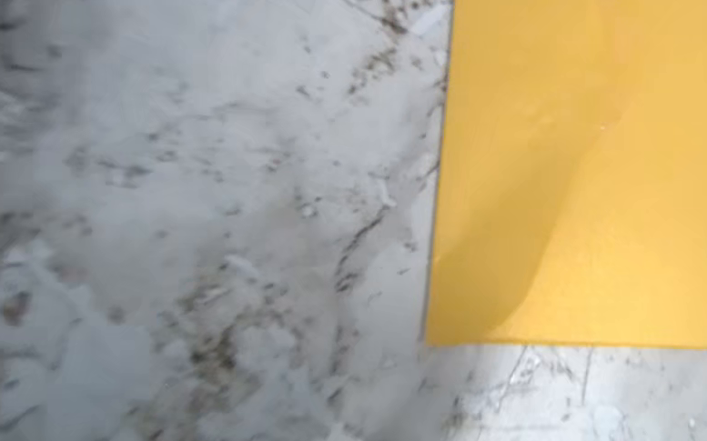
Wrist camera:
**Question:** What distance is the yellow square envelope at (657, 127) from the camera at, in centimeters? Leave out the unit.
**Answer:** 12.6

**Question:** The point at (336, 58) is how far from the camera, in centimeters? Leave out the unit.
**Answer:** 12.4

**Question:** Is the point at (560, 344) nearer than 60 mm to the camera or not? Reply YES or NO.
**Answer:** NO

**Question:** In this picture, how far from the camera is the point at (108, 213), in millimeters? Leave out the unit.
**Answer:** 126

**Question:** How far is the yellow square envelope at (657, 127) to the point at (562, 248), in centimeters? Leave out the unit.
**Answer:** 3.4

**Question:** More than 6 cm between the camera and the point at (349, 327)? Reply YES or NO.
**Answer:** YES

